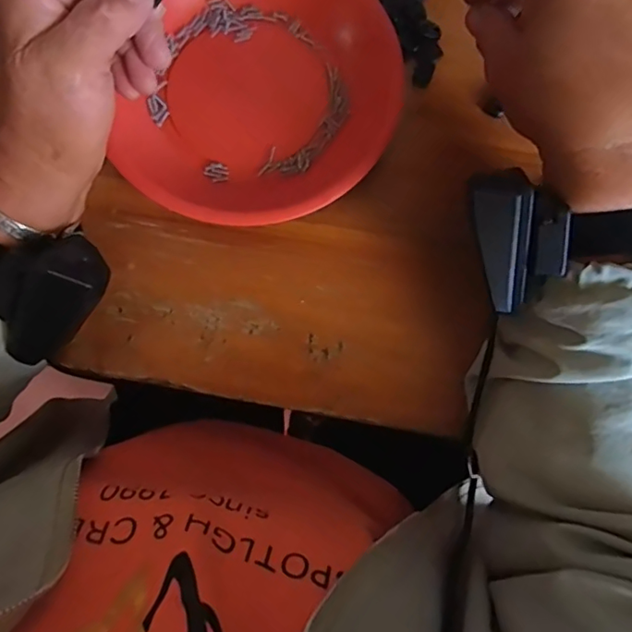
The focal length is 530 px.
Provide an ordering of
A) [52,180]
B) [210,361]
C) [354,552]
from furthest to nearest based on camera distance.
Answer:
1. [210,361]
2. [354,552]
3. [52,180]

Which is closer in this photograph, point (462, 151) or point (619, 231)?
point (619, 231)

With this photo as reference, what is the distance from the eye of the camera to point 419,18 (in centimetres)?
35.1

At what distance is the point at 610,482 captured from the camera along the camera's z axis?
26.0 centimetres

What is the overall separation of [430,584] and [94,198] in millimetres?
285

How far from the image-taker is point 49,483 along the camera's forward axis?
0.259 m

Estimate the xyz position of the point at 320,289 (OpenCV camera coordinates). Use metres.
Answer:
(0.002, -0.018, 0.334)

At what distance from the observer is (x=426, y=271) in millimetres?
332

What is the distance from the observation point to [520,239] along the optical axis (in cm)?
25.3

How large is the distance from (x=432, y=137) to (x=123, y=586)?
0.304 metres

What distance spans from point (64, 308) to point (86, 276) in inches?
0.85

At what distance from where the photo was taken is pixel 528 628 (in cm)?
23.1

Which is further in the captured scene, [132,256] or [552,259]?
[132,256]

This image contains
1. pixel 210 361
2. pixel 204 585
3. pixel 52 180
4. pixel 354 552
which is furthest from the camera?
pixel 210 361

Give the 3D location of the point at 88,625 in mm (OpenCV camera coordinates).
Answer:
(-85, 114, 203)

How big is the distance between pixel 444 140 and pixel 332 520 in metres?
0.243

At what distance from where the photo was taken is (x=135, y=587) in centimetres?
21.3

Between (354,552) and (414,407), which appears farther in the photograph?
(414,407)

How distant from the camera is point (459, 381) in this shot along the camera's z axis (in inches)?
13.04

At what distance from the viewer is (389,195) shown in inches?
13.50

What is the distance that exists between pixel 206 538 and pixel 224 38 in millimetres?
308

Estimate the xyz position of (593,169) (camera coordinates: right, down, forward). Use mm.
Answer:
(127, -68, 243)

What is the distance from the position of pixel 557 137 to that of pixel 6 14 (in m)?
0.249
